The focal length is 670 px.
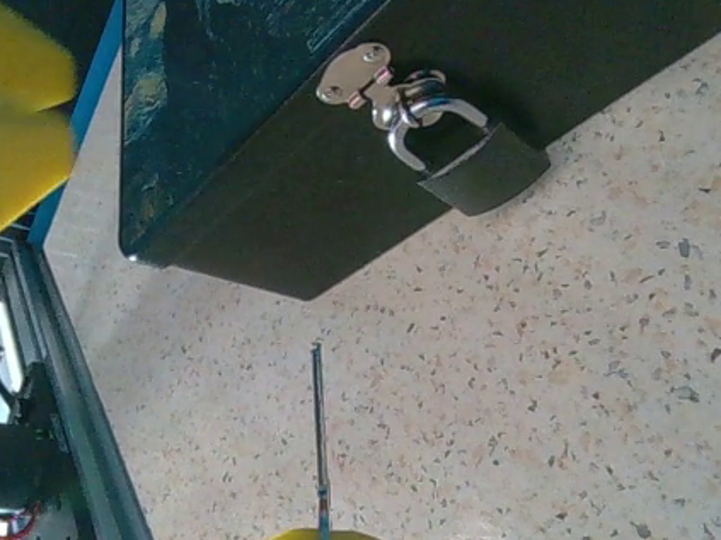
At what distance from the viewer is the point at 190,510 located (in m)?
0.326

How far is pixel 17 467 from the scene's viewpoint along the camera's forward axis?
435 mm

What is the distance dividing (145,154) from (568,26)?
0.496 ft

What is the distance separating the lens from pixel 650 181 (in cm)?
19.4

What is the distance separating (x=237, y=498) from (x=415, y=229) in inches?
5.91

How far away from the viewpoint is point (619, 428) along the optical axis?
0.596 ft

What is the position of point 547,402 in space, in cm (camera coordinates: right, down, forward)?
(5.5, 4.0, 19.9)

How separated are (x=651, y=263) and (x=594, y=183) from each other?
0.033 metres

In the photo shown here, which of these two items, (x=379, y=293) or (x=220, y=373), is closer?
(x=379, y=293)

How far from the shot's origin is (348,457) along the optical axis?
0.833 feet

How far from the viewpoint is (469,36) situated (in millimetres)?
175

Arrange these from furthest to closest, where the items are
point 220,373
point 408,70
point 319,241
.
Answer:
point 220,373
point 319,241
point 408,70

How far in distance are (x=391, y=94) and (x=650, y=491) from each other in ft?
0.406

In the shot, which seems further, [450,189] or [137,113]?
[137,113]

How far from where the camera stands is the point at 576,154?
21.4 centimetres

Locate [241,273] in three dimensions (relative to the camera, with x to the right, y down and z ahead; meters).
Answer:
(-0.046, 0.001, 0.258)

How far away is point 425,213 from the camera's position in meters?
0.245

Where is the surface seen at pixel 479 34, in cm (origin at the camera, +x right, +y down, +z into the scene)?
(3.0, -5.9, 17.5)

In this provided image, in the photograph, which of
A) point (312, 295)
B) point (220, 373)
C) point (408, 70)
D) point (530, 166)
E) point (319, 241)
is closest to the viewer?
point (408, 70)

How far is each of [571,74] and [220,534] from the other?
0.799 ft

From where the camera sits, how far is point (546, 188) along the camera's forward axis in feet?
0.719

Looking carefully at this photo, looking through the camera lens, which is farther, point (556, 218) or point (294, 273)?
point (294, 273)

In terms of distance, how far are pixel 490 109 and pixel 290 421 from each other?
157 mm
